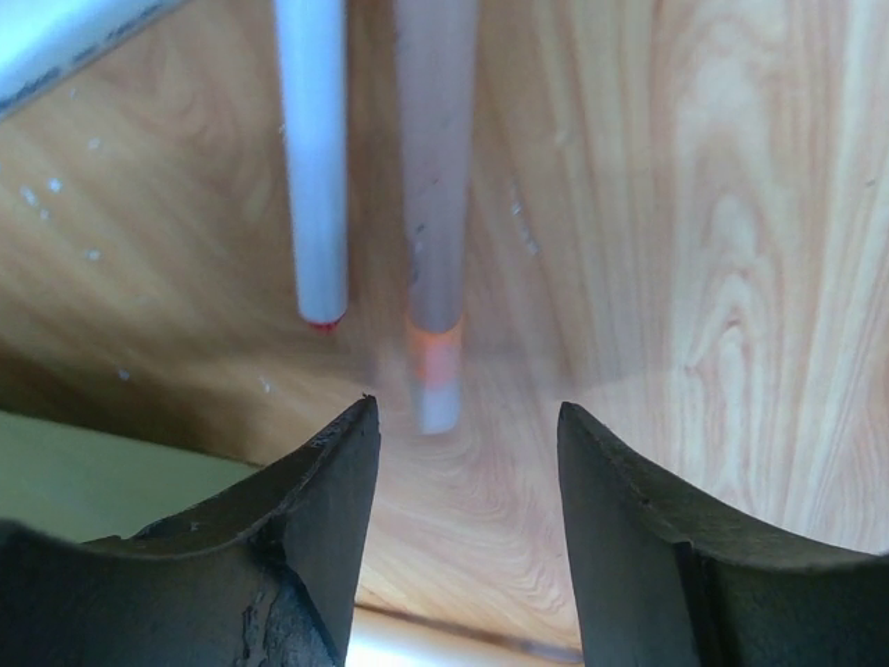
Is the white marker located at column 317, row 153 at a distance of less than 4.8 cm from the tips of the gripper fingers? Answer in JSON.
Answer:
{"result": false}
